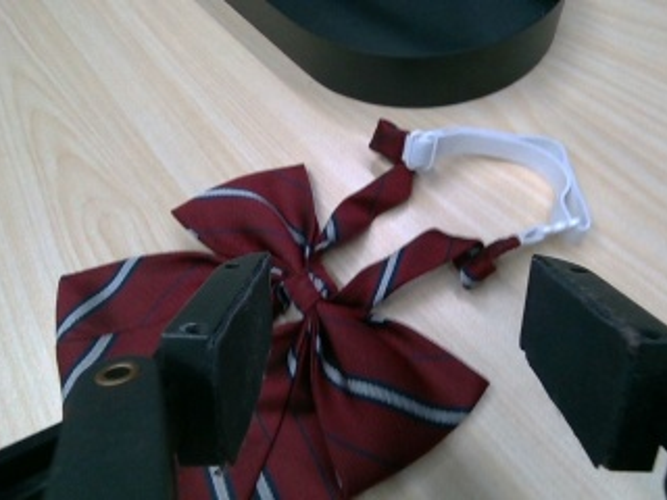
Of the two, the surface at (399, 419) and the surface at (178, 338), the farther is the surface at (399, 419).
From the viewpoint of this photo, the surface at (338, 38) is 9.9in away.
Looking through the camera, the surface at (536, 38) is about 8.1in away.
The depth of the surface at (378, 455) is 5.3in.
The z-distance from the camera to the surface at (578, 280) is 3.3in.
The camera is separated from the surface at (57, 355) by 6.6in.
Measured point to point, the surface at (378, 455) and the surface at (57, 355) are 4.7in apart.
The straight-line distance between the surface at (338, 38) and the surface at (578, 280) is 8.4in.
